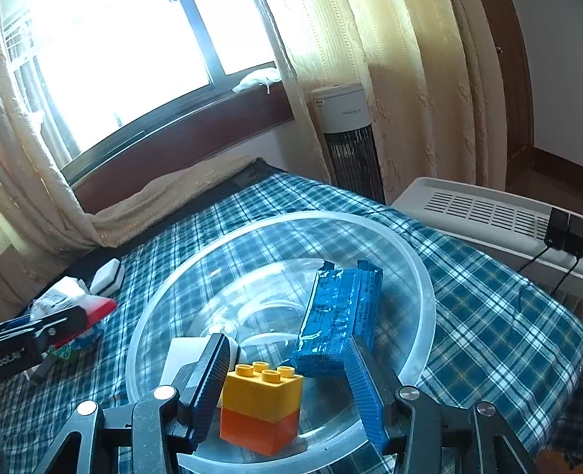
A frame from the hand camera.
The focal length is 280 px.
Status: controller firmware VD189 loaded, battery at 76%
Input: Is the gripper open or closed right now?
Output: The gripper is open, with its two fingers spread apart.
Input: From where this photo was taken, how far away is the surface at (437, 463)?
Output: Roughly 4.1 centimetres
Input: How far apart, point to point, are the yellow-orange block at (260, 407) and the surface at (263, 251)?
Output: Roughly 19.6 centimetres
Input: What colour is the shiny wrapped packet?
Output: The shiny packet is blue.
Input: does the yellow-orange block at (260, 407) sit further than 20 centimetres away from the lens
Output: No
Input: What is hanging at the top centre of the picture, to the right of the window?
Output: It's a pale, cream-coloured curtain.
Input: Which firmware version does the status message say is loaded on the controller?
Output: The controller has firmware VD189 loaded.
